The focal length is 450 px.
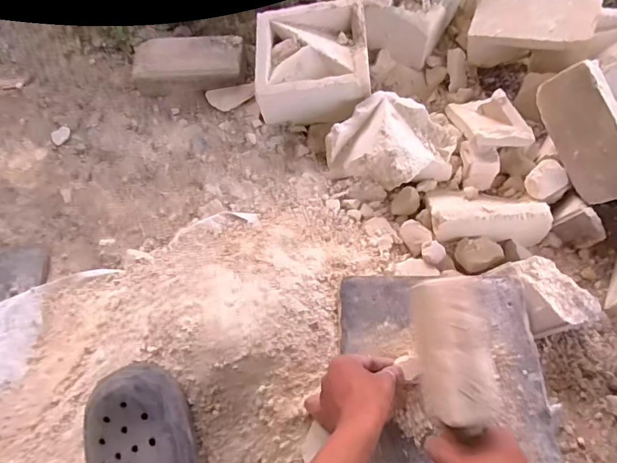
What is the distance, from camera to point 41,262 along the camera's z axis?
2.413 feet

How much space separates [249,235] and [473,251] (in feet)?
1.108

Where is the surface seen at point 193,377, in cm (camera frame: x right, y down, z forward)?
(-13.6, 17.2, 53.4)

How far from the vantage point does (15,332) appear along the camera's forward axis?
0.673 meters

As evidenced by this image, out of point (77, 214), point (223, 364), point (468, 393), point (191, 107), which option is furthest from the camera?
point (191, 107)

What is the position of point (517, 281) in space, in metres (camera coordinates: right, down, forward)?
(0.279, 0.067, 0.605)

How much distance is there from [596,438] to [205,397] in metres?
0.504

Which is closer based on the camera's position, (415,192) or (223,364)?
(223,364)

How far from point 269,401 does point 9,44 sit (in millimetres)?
995

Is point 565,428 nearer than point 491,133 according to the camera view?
Yes

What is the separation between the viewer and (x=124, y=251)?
0.741 m

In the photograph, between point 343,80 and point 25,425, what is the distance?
2.233 feet

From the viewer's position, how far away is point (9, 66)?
977mm

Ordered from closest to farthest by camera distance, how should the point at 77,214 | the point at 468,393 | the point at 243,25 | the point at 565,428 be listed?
the point at 468,393, the point at 565,428, the point at 77,214, the point at 243,25

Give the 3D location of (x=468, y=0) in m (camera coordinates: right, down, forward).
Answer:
(0.336, -0.485, 0.951)

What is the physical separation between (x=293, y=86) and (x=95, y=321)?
47.9cm

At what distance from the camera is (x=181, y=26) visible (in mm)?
962

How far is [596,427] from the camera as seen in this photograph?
0.593 metres

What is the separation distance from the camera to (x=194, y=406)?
534 millimetres

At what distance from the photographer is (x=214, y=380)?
1.742 feet

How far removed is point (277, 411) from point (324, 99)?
506mm

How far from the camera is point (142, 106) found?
0.882 metres

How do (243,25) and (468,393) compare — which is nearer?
(468,393)
